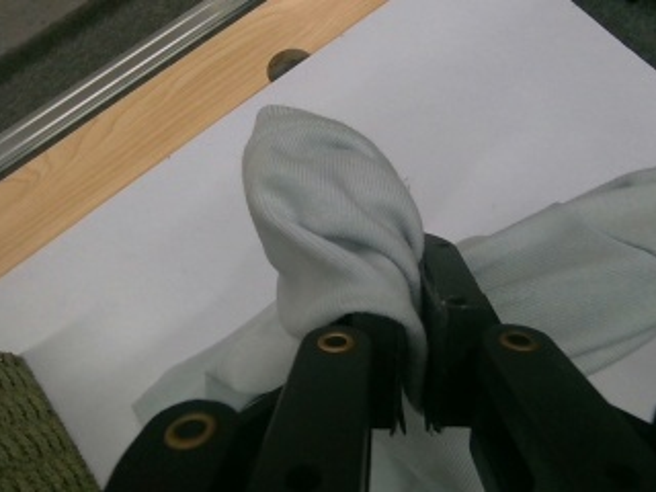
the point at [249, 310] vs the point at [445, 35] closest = point at [249, 310]
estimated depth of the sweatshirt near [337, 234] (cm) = 9
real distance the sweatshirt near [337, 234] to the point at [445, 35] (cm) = 41
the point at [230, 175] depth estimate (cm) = 40
